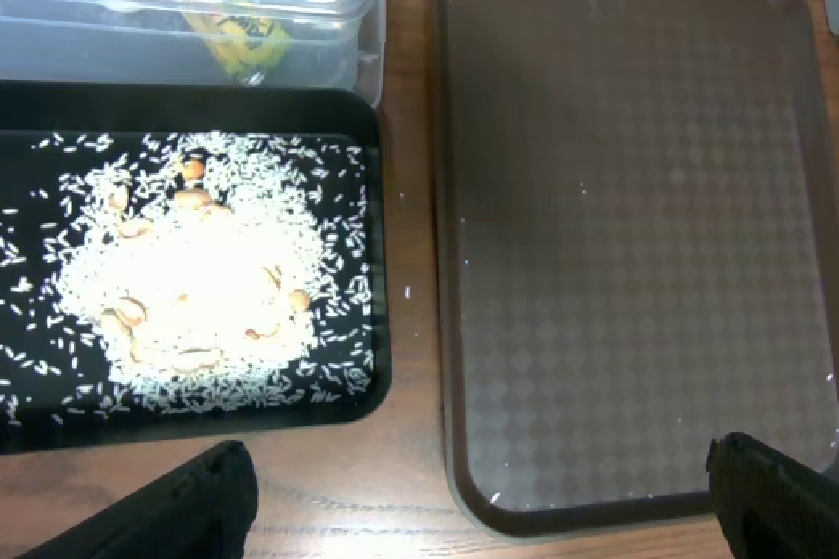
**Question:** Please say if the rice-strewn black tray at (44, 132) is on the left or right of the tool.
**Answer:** Left

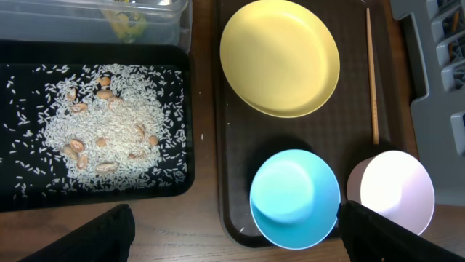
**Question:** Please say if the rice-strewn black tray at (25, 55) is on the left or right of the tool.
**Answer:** Left

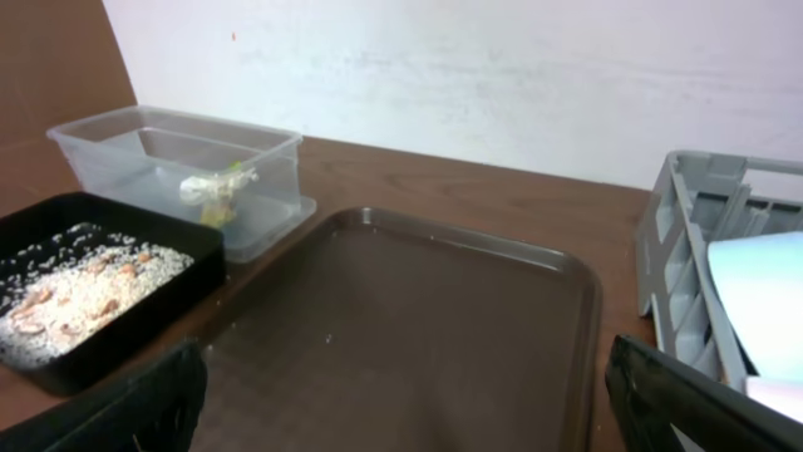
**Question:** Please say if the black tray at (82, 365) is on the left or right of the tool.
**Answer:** Left

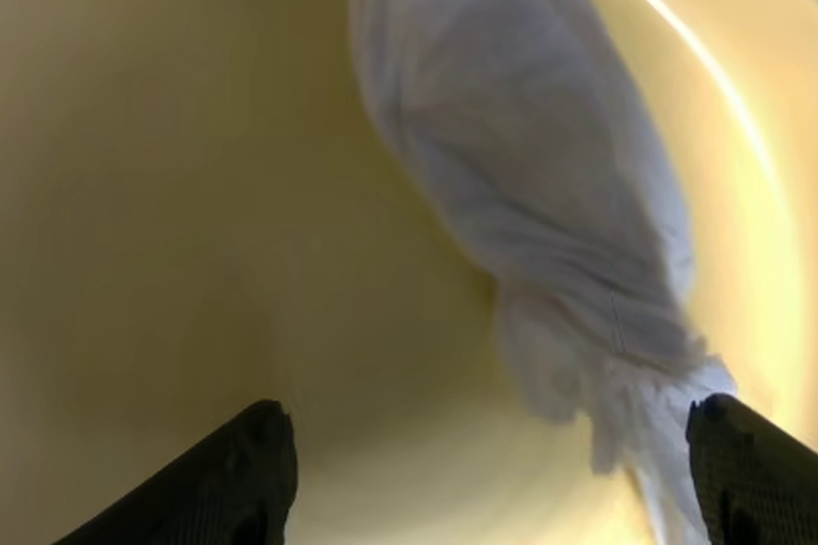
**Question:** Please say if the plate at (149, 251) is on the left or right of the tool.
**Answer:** Left

